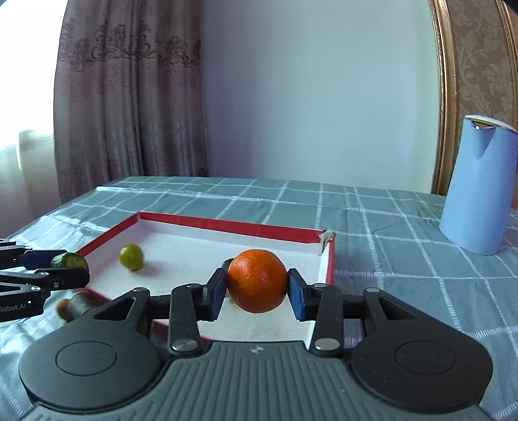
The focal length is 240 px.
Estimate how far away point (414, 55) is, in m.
0.68
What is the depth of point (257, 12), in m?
0.94
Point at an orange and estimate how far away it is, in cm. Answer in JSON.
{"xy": [258, 277], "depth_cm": 12.3}
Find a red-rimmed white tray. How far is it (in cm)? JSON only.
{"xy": [184, 249], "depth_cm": 34.5}
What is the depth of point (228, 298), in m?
0.25
